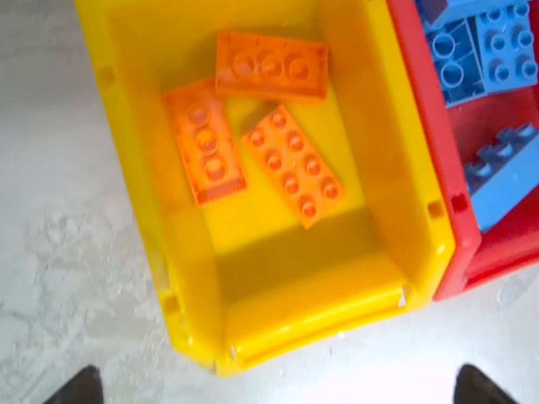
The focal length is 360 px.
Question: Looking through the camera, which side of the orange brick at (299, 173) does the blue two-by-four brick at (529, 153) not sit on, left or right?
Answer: left

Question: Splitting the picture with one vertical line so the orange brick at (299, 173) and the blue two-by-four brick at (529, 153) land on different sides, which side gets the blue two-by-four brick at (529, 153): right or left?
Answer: right

